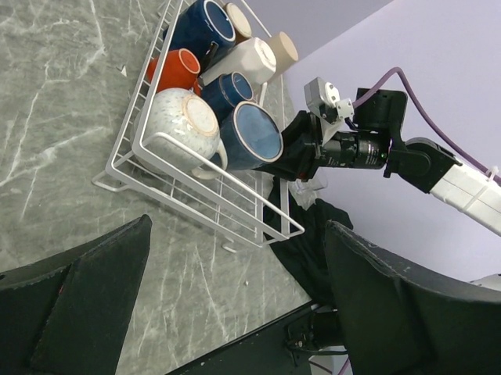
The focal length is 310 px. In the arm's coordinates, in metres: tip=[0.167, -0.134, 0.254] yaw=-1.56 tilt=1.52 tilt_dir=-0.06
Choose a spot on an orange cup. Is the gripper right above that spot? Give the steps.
Orange cup: at (182, 66)
Going straight down, the gripper lands at: (34, 301)
Offset right in the picture: about 0.030 m
Offset up in the picture: about 0.296 m
Picture right, in the arm's axes = (cos(yaw), sin(yaw)) = (cos(-1.56), sin(-1.56)) = (0.011, -1.000)
Picture up, in the arm's axes = (-sin(yaw), cos(yaw)) = (1.000, 0.011)
Move = offset right * picture right + offset up * picture up = 0.030 * (0.011, -1.000) + 0.296 * (1.000, 0.011) = (0.296, -0.027) m
Goal = tip + move = (0.167, -0.134) + (0.296, -0.027) = (0.463, -0.161) m
Distance to move = sqrt(0.296^2 + (-0.027)^2) = 0.297 m
Lined up (within 0.02 m)? 0.297 >= 0.02, so no
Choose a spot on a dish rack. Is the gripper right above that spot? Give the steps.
Dish rack: at (227, 203)
Going straight down, the gripper lands at: (34, 301)
Offset right in the picture: about 0.128 m
Offset up in the picture: about 0.127 m
Picture right, in the arm's axes = (cos(yaw), sin(yaw)) = (cos(-1.56), sin(-1.56)) = (0.011, -1.000)
Picture up, in the arm's axes = (-sin(yaw), cos(yaw)) = (1.000, 0.011)
Move = offset right * picture right + offset up * picture up = 0.128 * (0.011, -1.000) + 0.127 * (1.000, 0.011) = (0.128, -0.127) m
Goal = tip + move = (0.167, -0.134) + (0.128, -0.127) = (0.295, -0.261) m
Distance to move = sqrt(0.128^2 + (-0.127)^2) = 0.180 m
Lined up (within 0.02 m)? 0.180 >= 0.02, so no
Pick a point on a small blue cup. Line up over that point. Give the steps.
Small blue cup: at (251, 137)
Going straight down, the gripper lands at: (34, 301)
Offset right in the picture: about 0.136 m
Offset up in the picture: about 0.226 m
Picture right, in the arm's axes = (cos(yaw), sin(yaw)) = (cos(-1.56), sin(-1.56)) = (0.011, -1.000)
Picture up, in the arm's axes = (-sin(yaw), cos(yaw)) = (1.000, 0.011)
Move = offset right * picture right + offset up * picture up = 0.136 * (0.011, -1.000) + 0.226 * (1.000, 0.011) = (0.227, -0.134) m
Goal = tip + move = (0.167, -0.134) + (0.227, -0.134) = (0.394, -0.268) m
Distance to move = sqrt(0.227^2 + (-0.134)^2) = 0.264 m
Lined up to begin with (within 0.02 m)? 0.264 >= 0.02, so no
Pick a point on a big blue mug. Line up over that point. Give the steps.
Big blue mug: at (204, 23)
Going straight down, the gripper lands at: (34, 301)
Offset right in the picture: about 0.032 m
Offset up in the picture: about 0.377 m
Picture right, in the arm's axes = (cos(yaw), sin(yaw)) = (cos(-1.56), sin(-1.56)) = (0.011, -1.000)
Picture up, in the arm's axes = (-sin(yaw), cos(yaw)) = (1.000, 0.011)
Move = offset right * picture right + offset up * picture up = 0.032 * (0.011, -1.000) + 0.377 * (1.000, 0.011) = (0.377, -0.028) m
Goal = tip + move = (0.167, -0.134) + (0.377, -0.028) = (0.544, -0.162) m
Distance to move = sqrt(0.377^2 + (-0.028)^2) = 0.378 m
Lined up to begin with (within 0.02 m)? 0.378 >= 0.02, so no
